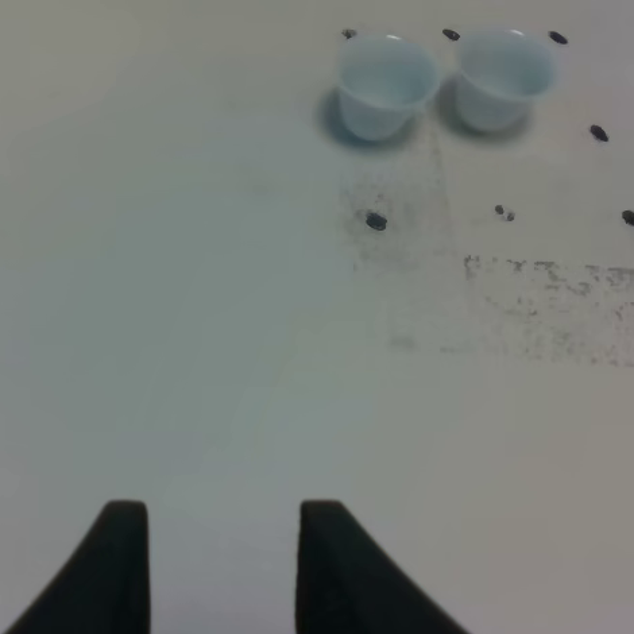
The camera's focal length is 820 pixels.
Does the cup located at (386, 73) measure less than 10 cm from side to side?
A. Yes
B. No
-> A. Yes
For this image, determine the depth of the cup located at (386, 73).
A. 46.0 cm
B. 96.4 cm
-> A. 46.0 cm
